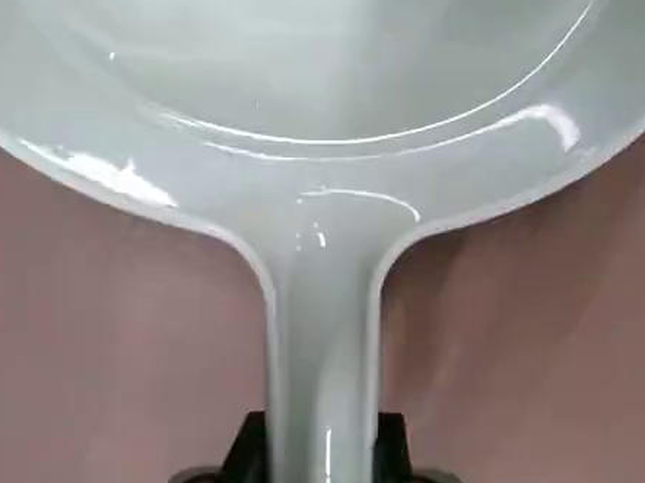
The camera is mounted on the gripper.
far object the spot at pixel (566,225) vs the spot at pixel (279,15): the spot at pixel (566,225)
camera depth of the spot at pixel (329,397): 142 mm
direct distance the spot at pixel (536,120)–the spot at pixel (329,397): 98 mm
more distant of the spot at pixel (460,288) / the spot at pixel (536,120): the spot at pixel (460,288)
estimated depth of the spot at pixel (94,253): 212 mm
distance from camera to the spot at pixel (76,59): 170 mm
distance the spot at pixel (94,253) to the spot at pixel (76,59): 72 mm
